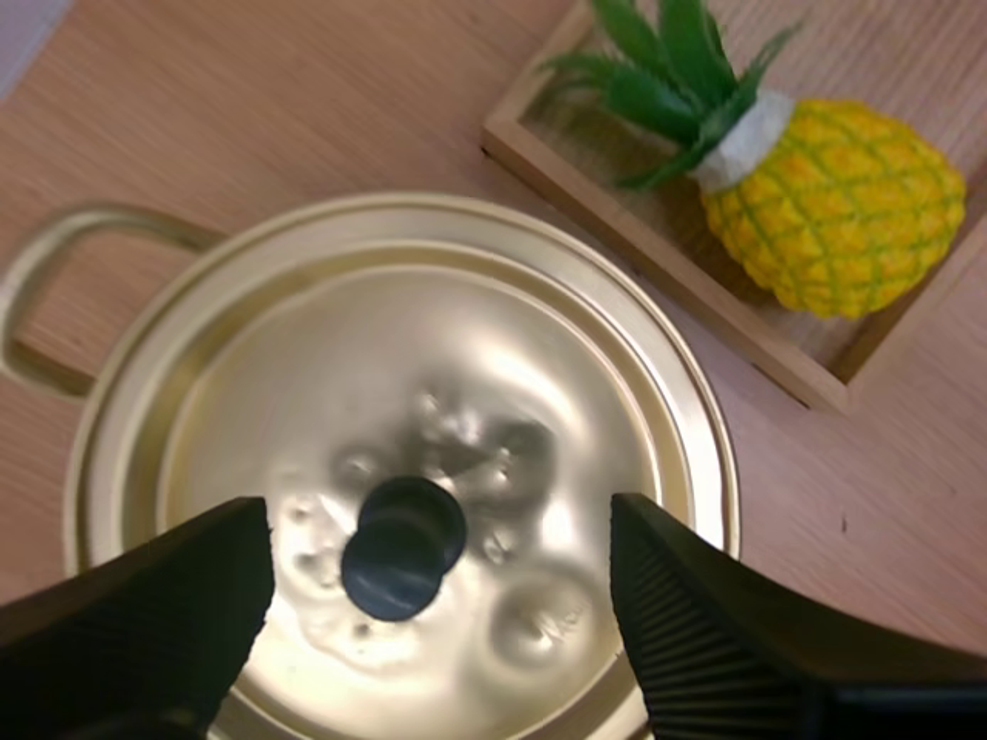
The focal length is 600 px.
i wonder if the black knob is wider than 2 inches
no
Work out how far the black knob is from the camera's viewpoint. Reply in plain English.
The black knob sits about 4.9 inches away.
What's the physical length of the black knob? Reply in plain English.
1.3 inches end to end.
Checking: how far is the pineapple from my camera right now? Reply in plain English.
6.3 inches or so.
